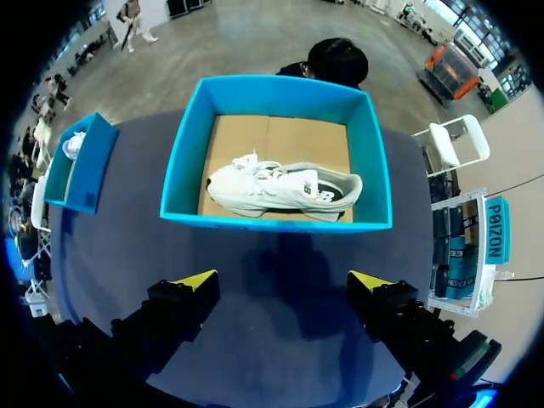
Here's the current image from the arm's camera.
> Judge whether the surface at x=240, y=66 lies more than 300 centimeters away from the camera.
No
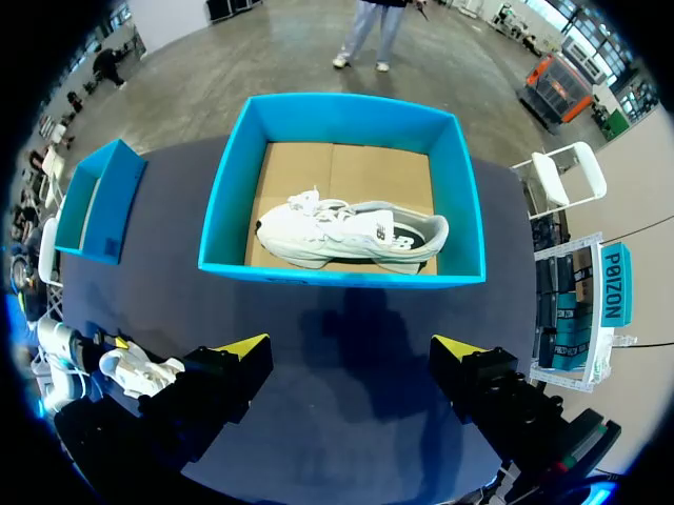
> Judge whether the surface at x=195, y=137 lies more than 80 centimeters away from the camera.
Yes
